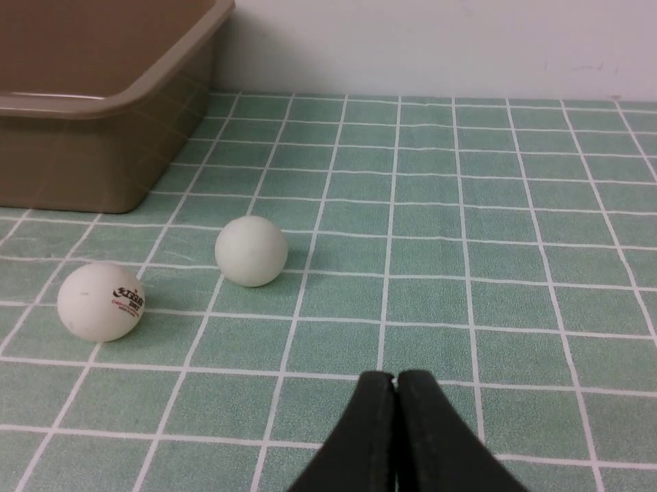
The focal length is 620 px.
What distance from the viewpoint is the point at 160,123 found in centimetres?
42.7

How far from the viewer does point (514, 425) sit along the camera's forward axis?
0.28 m

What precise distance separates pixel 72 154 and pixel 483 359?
0.27 meters

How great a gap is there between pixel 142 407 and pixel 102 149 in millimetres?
161

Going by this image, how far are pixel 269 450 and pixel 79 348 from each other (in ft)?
0.40

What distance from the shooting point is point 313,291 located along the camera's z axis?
1.167ft

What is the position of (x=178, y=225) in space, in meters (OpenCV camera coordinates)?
(-0.097, -0.013, 0.414)

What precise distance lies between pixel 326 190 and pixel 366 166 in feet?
0.14

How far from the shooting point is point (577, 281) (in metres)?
0.35

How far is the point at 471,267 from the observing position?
1.202ft

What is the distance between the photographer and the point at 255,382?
0.997 ft

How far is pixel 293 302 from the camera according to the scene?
0.35 metres

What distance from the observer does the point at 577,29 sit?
1.677 feet

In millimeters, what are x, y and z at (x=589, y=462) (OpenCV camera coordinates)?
(113, 94, 260)

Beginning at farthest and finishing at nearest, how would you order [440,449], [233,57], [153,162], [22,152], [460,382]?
[233,57] → [153,162] → [22,152] → [460,382] → [440,449]

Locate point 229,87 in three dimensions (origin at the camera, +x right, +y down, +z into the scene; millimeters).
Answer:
(-90, -146, 583)

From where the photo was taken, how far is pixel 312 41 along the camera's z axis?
546 mm

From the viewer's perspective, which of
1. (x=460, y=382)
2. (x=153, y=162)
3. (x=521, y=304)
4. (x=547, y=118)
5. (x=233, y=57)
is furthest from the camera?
(x=233, y=57)

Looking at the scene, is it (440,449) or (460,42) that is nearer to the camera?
(440,449)

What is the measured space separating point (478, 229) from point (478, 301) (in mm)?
70

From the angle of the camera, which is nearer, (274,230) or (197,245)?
(274,230)

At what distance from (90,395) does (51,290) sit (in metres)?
0.09
